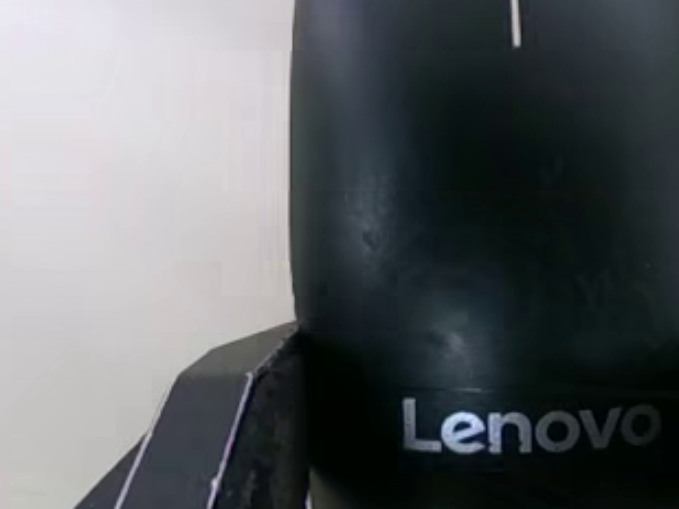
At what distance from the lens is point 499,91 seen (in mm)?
86

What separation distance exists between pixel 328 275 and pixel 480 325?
0.71 inches

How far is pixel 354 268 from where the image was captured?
0.089 meters

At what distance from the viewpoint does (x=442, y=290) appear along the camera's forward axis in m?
0.084

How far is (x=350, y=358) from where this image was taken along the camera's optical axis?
3.44 inches

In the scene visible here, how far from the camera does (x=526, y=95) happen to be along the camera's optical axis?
8.5 cm

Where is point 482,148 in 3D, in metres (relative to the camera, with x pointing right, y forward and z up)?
(0.014, 0.085, 0.011)

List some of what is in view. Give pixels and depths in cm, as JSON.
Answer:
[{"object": "mouse cover", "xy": [519, 209], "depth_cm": 8.3}]

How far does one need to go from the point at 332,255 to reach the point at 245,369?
19 mm

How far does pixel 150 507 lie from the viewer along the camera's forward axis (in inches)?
2.44

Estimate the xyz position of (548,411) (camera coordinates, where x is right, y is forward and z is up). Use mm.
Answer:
(20, 79, -15)

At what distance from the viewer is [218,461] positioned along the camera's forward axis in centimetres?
6.4

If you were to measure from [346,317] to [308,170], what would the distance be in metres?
0.019

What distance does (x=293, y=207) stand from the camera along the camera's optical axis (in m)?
0.101
